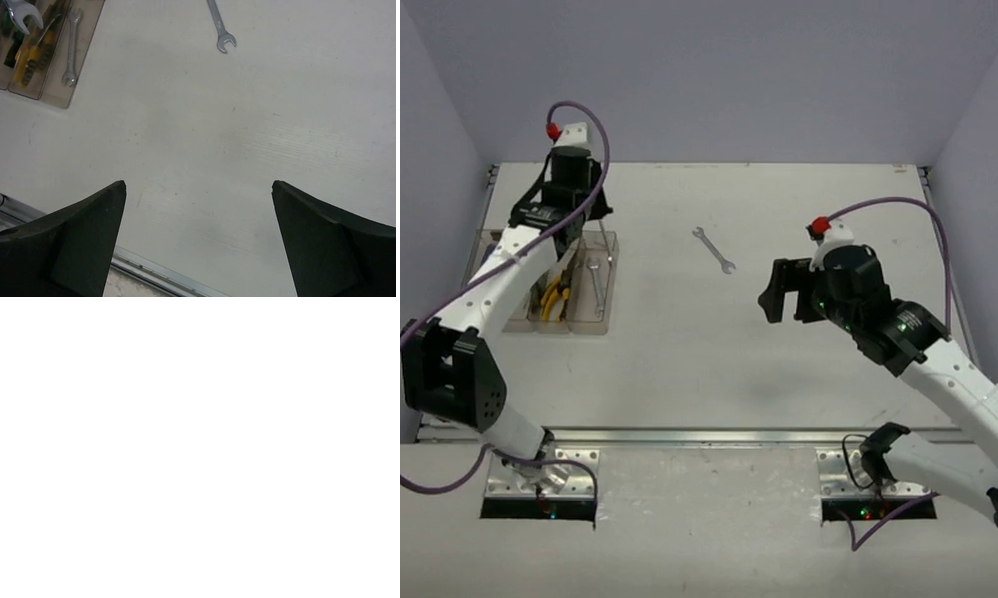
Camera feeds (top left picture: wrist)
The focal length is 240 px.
Query: Which sits nearest the claw tips: the loose wrench at (220, 28) or the containers at (59, 99)?
Result: loose wrench
